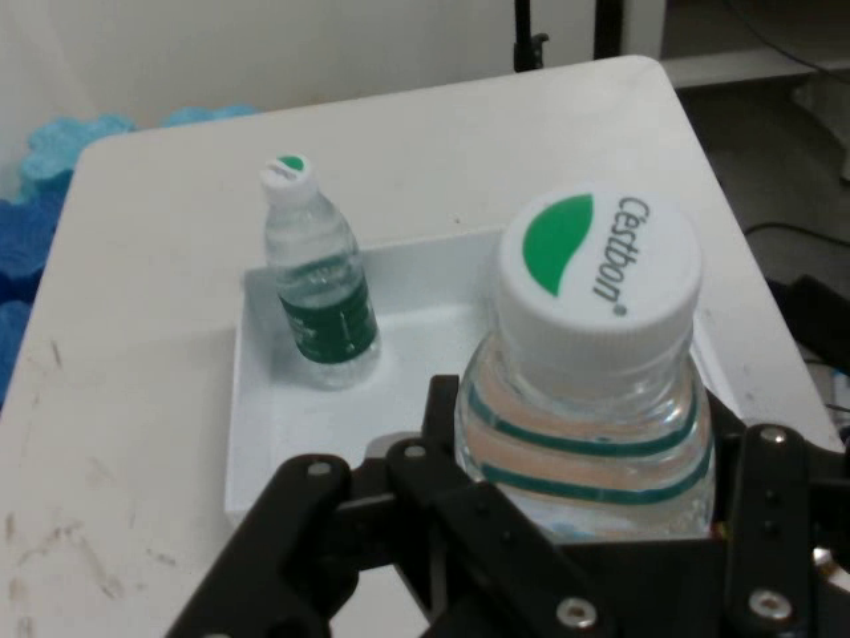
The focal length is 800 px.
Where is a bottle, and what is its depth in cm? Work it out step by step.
Position in the image: (314, 259)
Edges: (276, 284), (359, 256)
Size in pixels = √((359 - 276)² + (284 - 256)²) = 88 px
Real size ≈ 5.6 cm
Depth = focal length · real size / size in pixels = 800 · 5.6 / 88 = 50.9 cm
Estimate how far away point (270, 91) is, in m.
1.241
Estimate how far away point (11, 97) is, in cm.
97.0
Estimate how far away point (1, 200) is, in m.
0.818
